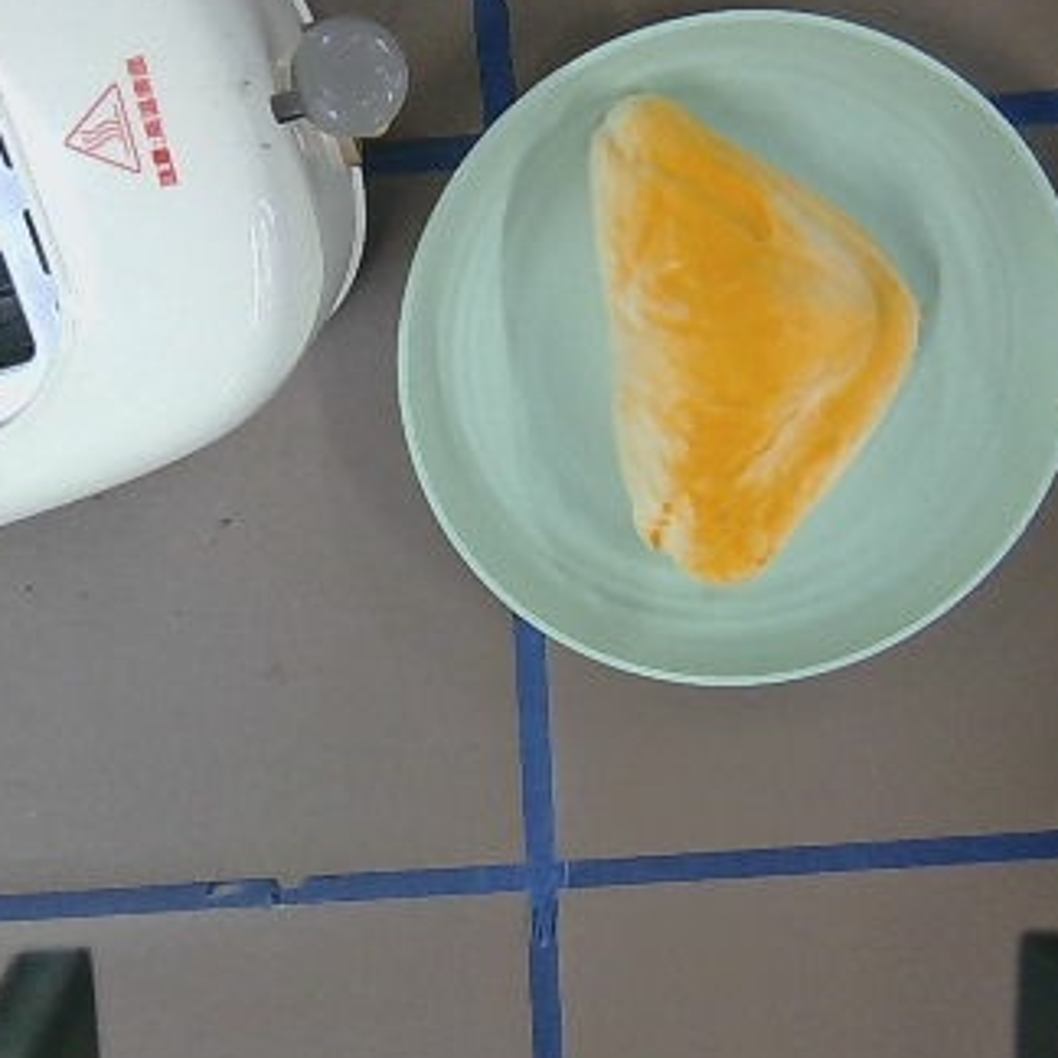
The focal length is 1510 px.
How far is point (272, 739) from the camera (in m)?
0.491
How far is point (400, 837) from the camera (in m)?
0.499
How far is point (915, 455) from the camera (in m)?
0.463
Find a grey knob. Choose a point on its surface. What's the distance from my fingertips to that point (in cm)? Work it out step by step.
Where the fingertips would meet: at (548, 982), depth ≈ 16.0 cm
Grey knob: at (347, 63), depth ≈ 31.1 cm
Ahead = object depth − fingertip depth = 31.1 − 16.0 = 15.1 cm
Right of the fingertips ≈ -3.1 cm
Down from the fingertips ≈ -13.2 cm
Total distance = √(ahead² + right² + down²) = √(15.1² + (-3.1)² + (-13.2)²) = 20.3 cm
